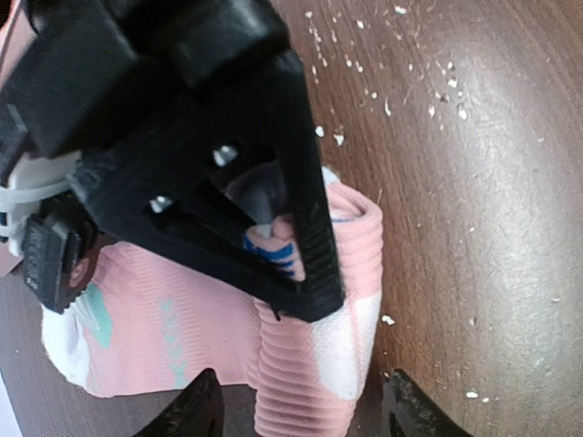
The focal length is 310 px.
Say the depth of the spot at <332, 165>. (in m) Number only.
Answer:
0.125
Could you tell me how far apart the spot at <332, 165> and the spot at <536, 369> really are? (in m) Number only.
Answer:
0.124
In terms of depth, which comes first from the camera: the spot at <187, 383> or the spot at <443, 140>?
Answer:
spot at <443, 140>
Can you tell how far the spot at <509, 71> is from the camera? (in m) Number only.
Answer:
0.100
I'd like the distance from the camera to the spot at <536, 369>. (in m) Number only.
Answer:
0.091
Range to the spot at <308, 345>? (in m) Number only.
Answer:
0.100
